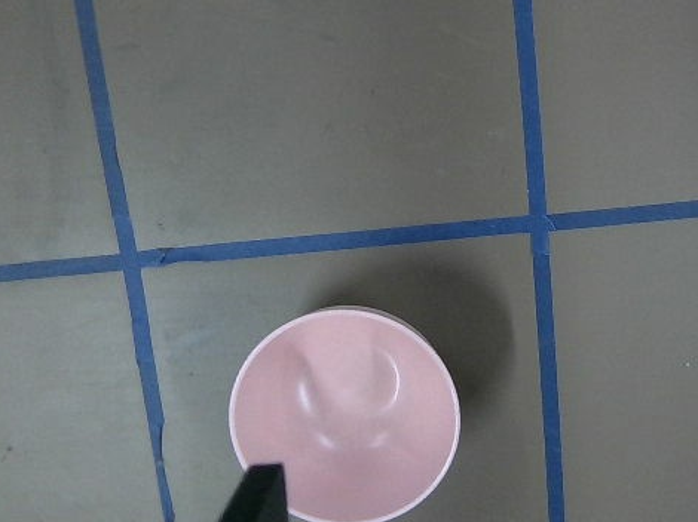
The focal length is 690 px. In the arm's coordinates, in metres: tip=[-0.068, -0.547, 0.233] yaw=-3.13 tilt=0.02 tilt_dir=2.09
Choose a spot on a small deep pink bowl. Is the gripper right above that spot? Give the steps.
Small deep pink bowl: pixel (343, 396)
Going straight down, the gripper lands at: (461, 278)
Offset right in the image ≈ -0.072 m
Offset up in the image ≈ -0.069 m
Image right, in the arm's axes = (cos(yaw), sin(yaw)) = (cos(-3.13), sin(-3.13)) = (-1.000, -0.012)
Image up, in the arm's axes = (-sin(yaw), cos(yaw)) = (0.012, -1.000)
Move = offset right × image right + offset up × image up = -0.072 × (-1.000, -0.012) + (-0.069) × (0.012, -1.000) = (0.071, 0.070) m
New position = tip + move = (-0.068, -0.547) + (0.071, 0.070) = (0.003, -0.477) m
Length of the move = √(0.071² + 0.070²) = 0.100 m
Lined up (within 0.02 m)? 0.100 ≥ 0.02, so no
